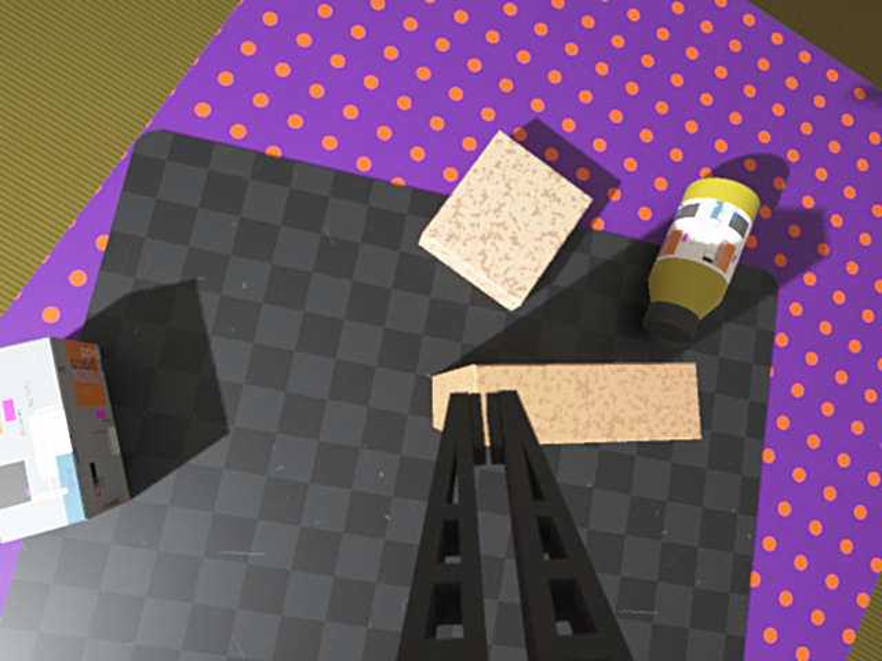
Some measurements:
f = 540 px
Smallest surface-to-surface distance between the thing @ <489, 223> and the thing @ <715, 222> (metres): 0.054
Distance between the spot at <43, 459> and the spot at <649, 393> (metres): 0.273
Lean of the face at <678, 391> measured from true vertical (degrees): 90
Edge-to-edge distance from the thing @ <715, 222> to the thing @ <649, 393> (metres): 0.050
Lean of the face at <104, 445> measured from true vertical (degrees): 0
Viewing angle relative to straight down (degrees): 10
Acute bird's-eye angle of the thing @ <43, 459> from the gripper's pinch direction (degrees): 78
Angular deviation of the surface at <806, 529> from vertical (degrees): 90
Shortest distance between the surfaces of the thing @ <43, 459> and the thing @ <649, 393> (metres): 0.173
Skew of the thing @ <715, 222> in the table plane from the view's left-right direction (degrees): 64
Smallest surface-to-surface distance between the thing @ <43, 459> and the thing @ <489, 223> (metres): 0.194
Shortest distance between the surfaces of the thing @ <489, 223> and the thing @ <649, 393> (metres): 0.041
